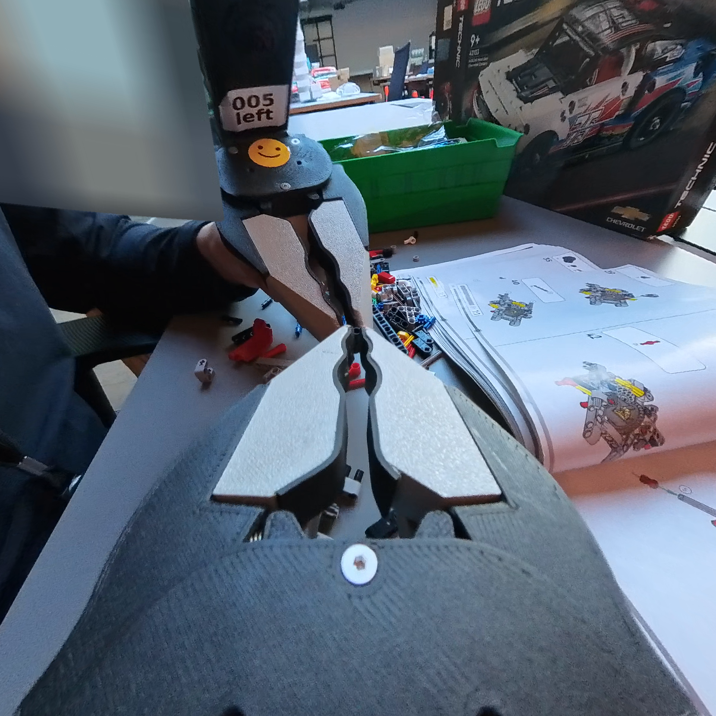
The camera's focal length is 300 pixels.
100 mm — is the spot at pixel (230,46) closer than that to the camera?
no
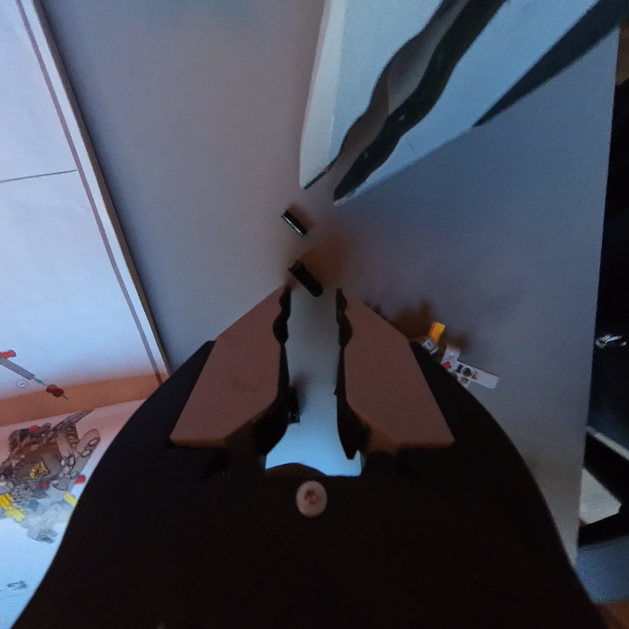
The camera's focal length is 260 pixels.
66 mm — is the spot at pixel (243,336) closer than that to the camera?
no
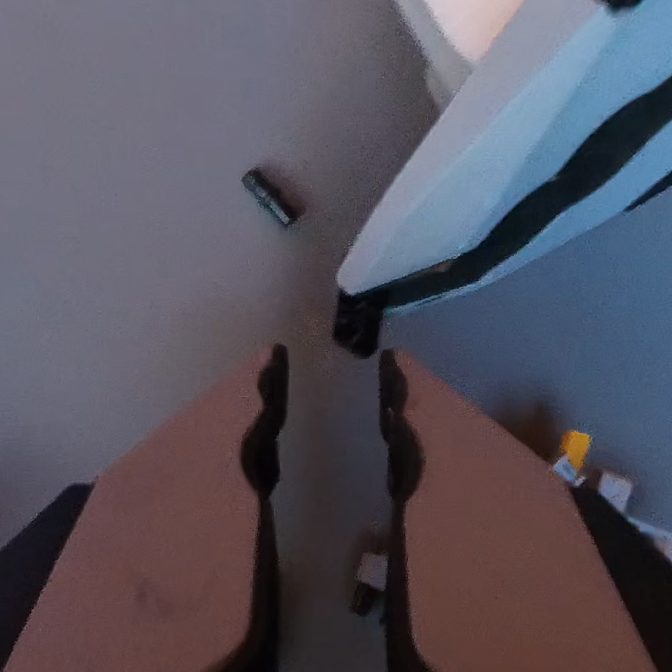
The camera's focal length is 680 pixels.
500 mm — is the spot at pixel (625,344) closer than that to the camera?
yes
